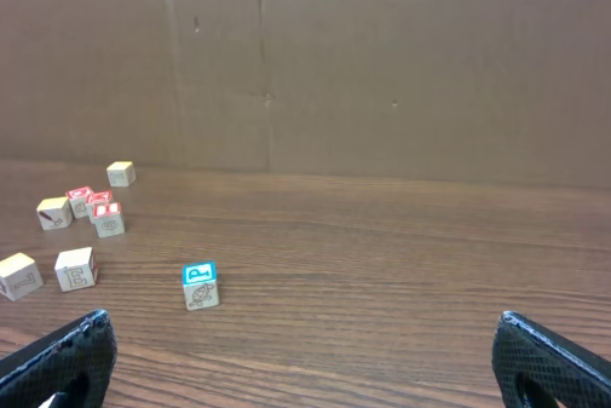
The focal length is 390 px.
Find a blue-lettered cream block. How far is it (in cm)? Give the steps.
Pixel: (199, 274)
Edges: (197, 262), (204, 308)
Size in the image = √((204 - 197)² + (308 - 262)²) = 47 px
Actual size ≈ 4.3 cm
Distance = focal length × actual size / size in the image = 390 × 4.3 / 47 = 35.7 cm
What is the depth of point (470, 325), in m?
0.34
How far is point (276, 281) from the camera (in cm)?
40.2
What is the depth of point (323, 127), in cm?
60.4
